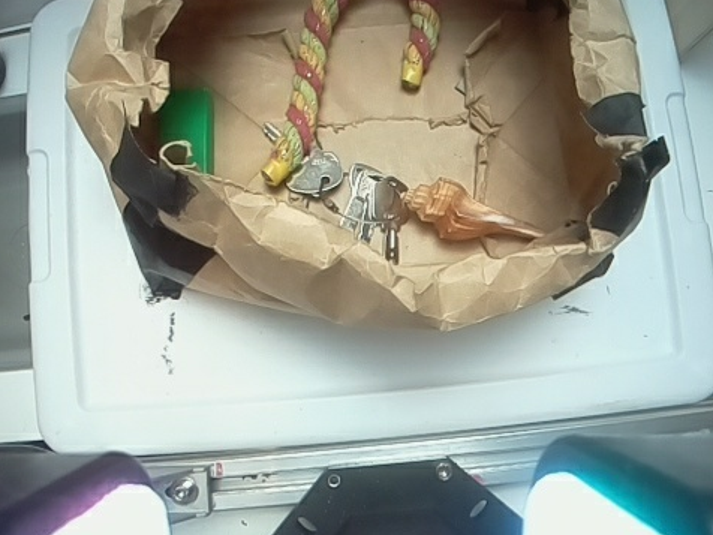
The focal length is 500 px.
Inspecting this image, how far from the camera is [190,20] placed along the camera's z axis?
12.05 inches

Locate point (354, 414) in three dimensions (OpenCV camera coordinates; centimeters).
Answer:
(-0.1, 8.5, 28.3)

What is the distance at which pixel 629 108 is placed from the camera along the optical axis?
193 millimetres

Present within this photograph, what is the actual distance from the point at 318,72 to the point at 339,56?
0.028 meters

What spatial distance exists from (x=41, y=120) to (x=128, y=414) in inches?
7.83

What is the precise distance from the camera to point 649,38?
0.319 meters

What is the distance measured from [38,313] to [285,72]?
213 millimetres

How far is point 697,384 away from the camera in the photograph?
0.287m

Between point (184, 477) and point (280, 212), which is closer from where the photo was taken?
point (280, 212)

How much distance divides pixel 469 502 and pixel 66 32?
0.383 meters

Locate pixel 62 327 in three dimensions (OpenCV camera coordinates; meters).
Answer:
(-0.181, 0.036, 0.289)

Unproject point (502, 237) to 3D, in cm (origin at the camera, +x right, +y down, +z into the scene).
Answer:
(8.4, -1.7, 29.0)

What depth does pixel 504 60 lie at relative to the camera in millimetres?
312

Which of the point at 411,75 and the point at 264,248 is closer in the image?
the point at 264,248

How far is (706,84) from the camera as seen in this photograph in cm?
31.6

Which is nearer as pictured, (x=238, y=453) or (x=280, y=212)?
(x=280, y=212)

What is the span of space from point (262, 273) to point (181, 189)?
0.043 meters

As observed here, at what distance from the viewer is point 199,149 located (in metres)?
0.289

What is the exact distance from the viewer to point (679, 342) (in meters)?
0.292

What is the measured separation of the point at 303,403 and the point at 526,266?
0.158 metres

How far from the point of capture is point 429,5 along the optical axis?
0.301 m
